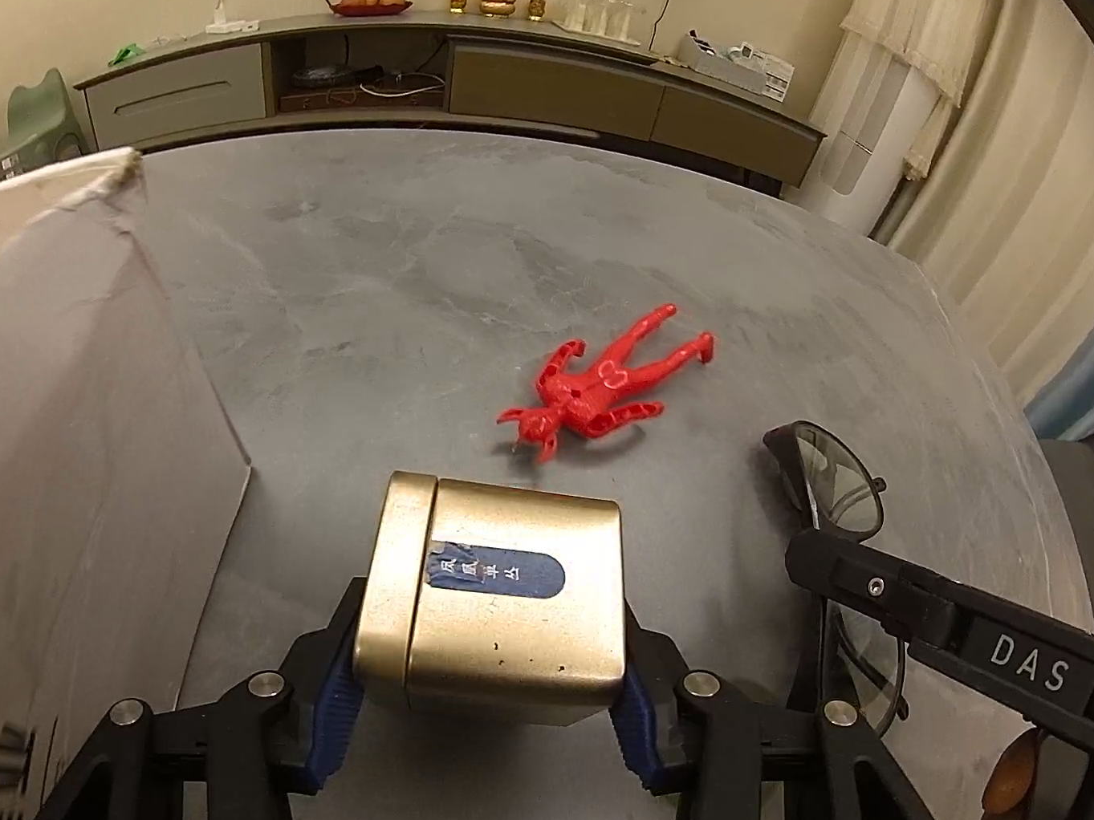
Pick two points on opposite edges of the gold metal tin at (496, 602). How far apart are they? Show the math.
Real span ≈ 4.7 cm
Edge pixels: (367, 585), (623, 620)
Span in the image = sqrt((623 - 367)^2 + (620 - 585)^2) = 258 px
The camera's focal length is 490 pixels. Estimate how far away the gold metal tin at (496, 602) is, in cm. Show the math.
Depth = focal length * real span / span in the image = 490 * 4.7 / 258 = 8.9 cm
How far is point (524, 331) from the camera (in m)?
0.211
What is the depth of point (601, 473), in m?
0.176
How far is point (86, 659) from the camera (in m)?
0.073
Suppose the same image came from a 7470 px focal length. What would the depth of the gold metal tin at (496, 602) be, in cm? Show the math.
Depth = focal length * real span / span in the image = 7470 * 4.7 / 258 = 136.1 cm
